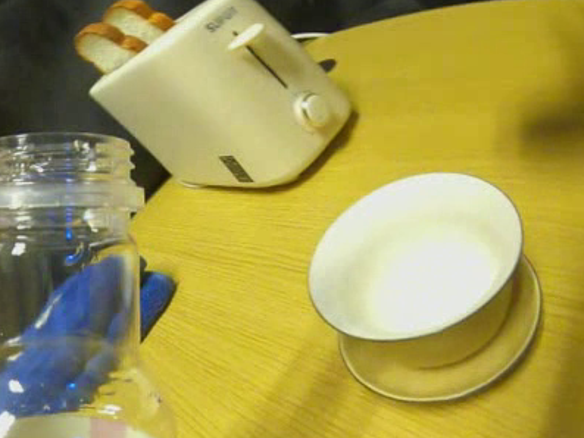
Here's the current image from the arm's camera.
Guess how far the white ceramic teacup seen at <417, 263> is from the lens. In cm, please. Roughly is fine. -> 19 centimeters
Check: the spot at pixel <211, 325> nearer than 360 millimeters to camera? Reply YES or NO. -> YES
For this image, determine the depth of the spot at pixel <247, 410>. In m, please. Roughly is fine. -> 0.21 meters
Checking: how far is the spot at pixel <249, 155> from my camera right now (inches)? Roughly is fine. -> 14 inches
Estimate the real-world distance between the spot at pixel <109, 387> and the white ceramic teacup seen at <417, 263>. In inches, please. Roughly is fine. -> 5 inches
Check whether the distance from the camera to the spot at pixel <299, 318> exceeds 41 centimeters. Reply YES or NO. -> NO
